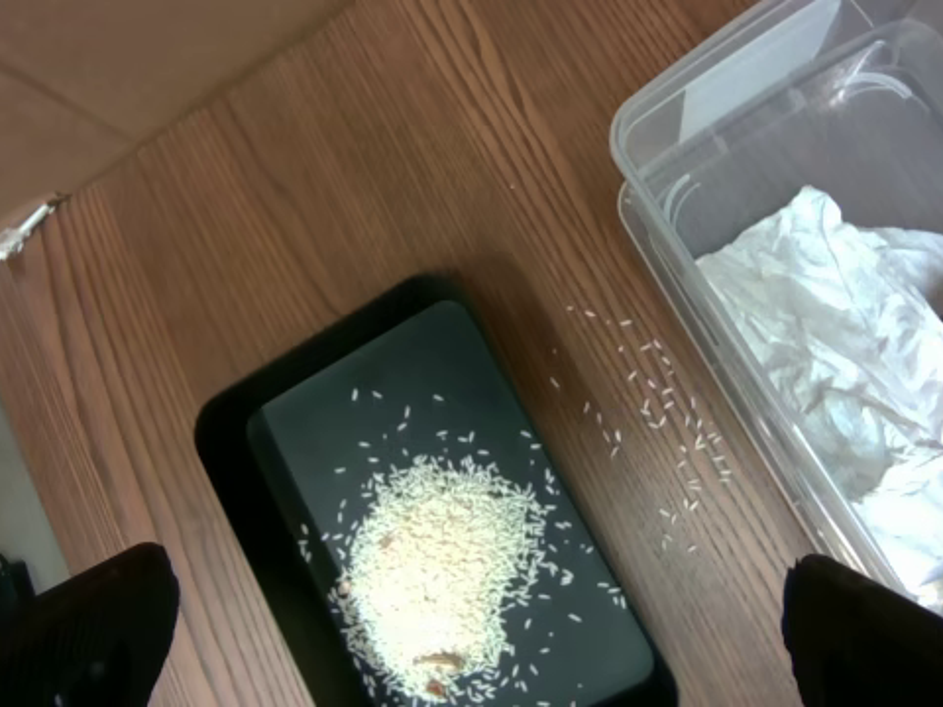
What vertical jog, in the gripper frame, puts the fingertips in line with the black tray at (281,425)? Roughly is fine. You'd move 15 centimeters down.
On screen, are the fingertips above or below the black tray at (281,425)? In the picture, the fingertips are below the black tray at (281,425).
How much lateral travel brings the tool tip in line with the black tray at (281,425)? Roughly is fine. 13 centimeters to the left, more or less.
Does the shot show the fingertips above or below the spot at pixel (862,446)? The fingertips appear below the spot at pixel (862,446) in the shot.
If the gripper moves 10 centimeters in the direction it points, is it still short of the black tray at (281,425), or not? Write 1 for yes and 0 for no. 1
